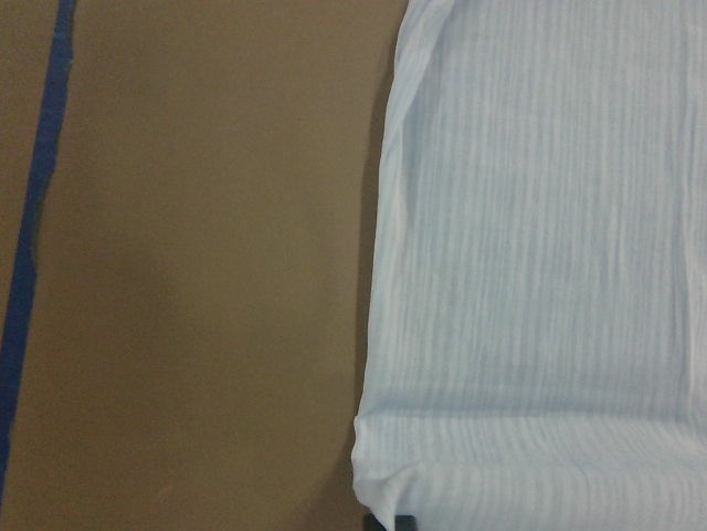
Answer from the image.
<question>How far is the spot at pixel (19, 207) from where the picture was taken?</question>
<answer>about 0.209m</answer>
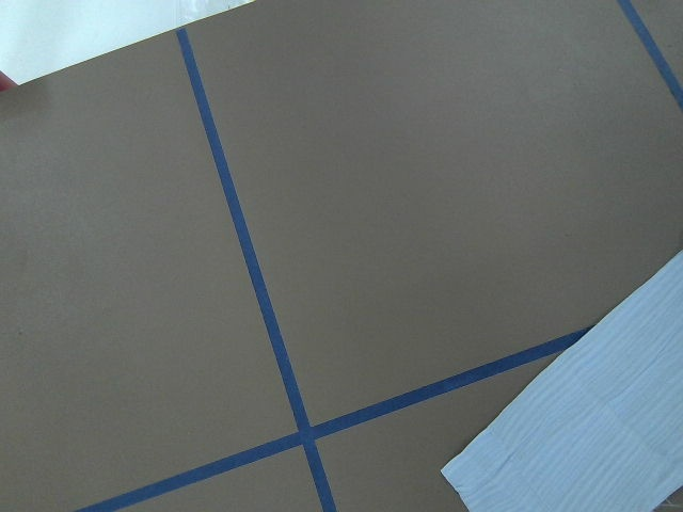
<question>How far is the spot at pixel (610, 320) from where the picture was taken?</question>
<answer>about 0.394m</answer>
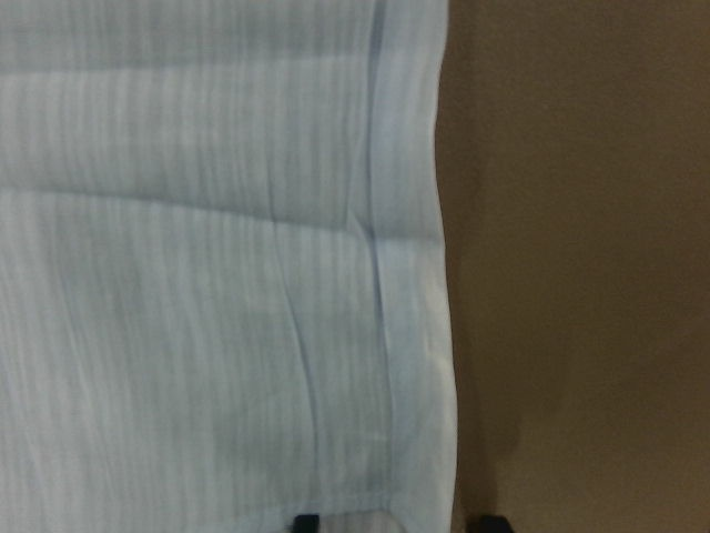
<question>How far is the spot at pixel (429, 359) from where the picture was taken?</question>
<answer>about 0.140m</answer>
